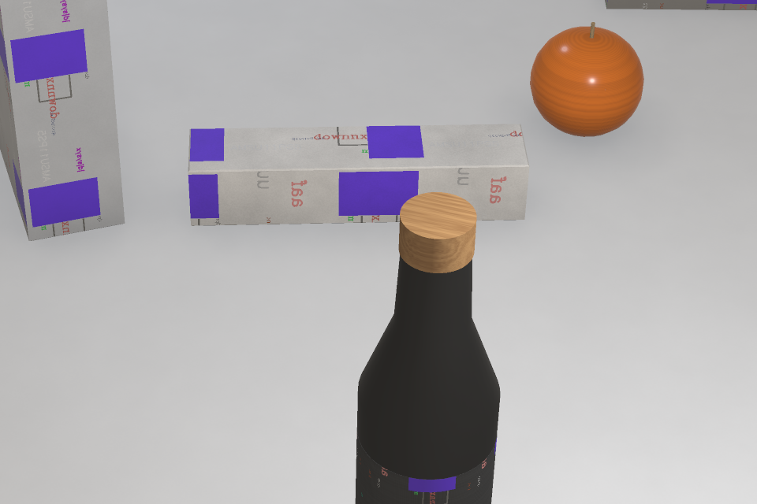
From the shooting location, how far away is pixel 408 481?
30.69 inches

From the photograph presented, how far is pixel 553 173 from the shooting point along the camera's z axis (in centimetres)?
114.1

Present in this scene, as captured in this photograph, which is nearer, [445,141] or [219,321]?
[219,321]

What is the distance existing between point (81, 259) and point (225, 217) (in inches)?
3.41

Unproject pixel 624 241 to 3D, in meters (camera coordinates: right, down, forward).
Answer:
(0.143, -0.006, 1.090)

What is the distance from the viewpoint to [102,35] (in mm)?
1010

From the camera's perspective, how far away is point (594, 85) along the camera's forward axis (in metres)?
1.128

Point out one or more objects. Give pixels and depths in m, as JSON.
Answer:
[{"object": "box", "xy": [352, 172], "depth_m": 1.074}]

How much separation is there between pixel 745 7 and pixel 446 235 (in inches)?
25.15

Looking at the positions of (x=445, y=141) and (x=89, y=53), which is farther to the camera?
(x=445, y=141)

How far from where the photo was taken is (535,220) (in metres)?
1.104

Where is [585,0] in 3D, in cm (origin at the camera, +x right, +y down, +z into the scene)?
(14.4, -17.5, 130.0)

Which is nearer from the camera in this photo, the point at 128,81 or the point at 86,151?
the point at 86,151

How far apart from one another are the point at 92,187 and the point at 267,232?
0.342 feet

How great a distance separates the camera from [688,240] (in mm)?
1092

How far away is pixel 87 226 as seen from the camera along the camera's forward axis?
108.4cm

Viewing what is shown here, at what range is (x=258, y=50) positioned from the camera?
1241mm

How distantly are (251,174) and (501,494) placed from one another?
255 mm
